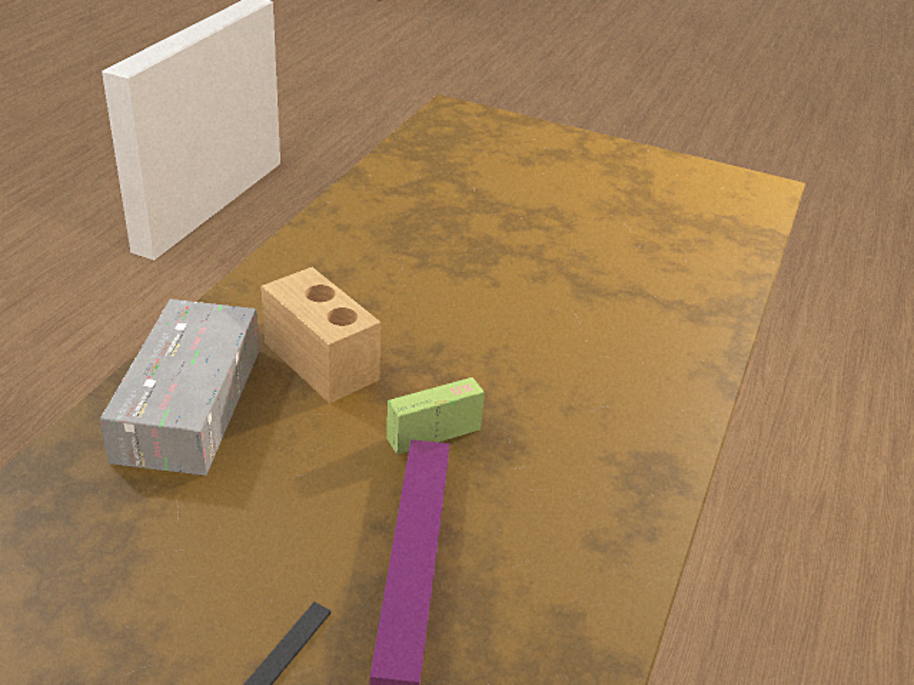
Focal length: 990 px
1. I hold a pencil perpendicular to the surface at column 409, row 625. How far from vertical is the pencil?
around 0 deg
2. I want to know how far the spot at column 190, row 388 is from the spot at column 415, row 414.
around 188mm
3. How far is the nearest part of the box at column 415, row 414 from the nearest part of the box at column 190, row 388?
around 139mm
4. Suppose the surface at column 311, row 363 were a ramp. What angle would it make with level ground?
around 90 deg
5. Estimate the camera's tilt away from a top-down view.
around 52 deg
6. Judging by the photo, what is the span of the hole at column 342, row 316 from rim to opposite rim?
around 28mm
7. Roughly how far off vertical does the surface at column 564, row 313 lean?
around 90 deg
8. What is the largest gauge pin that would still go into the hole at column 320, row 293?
around 28mm
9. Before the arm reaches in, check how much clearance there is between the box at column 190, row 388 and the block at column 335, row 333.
around 10mm
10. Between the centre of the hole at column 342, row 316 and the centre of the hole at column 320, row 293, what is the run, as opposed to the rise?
around 41mm
